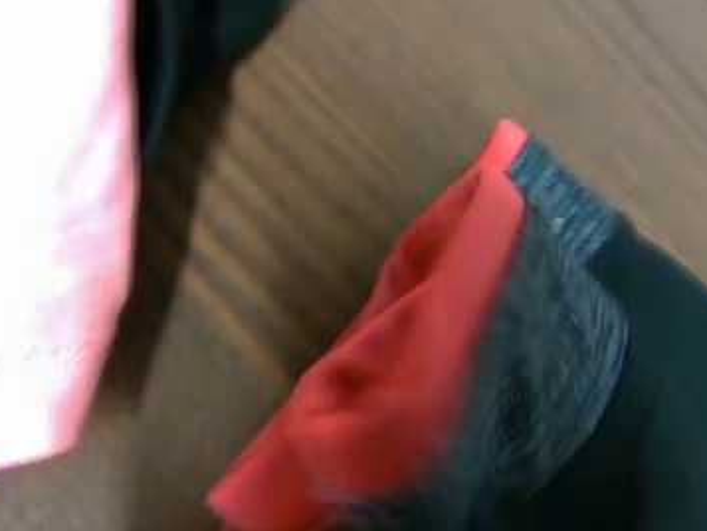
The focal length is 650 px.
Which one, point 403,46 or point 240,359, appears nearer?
point 240,359

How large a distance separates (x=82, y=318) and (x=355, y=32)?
0.136m

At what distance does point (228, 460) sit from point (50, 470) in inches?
1.40

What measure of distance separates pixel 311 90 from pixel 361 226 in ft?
0.151

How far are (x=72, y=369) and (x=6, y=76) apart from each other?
48 mm

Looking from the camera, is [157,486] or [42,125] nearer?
[42,125]

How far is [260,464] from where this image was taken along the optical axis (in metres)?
0.136

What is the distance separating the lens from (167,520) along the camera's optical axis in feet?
0.457

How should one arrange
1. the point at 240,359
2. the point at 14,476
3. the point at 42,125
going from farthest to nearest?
the point at 240,359
the point at 14,476
the point at 42,125

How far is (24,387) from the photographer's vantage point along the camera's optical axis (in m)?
0.108

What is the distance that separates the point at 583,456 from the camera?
17.2 cm

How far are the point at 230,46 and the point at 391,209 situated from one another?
0.062 meters

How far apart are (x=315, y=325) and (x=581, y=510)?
0.286ft

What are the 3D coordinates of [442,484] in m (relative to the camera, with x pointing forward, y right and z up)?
(0.132, 0.019, -0.046)

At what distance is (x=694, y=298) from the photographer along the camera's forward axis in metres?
0.206

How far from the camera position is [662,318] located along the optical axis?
0.653 ft

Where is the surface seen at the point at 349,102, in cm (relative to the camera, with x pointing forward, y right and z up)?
(19.9, -0.1, 5.0)

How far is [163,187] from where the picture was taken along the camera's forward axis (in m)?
0.169

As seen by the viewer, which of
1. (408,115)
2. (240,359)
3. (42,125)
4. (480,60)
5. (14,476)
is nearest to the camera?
(42,125)

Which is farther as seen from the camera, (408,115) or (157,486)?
(408,115)

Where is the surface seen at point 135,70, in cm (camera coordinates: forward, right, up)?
(12.3, -3.9, 3.6)

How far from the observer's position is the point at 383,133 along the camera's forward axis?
0.651 ft

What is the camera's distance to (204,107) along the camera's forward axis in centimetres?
18.2
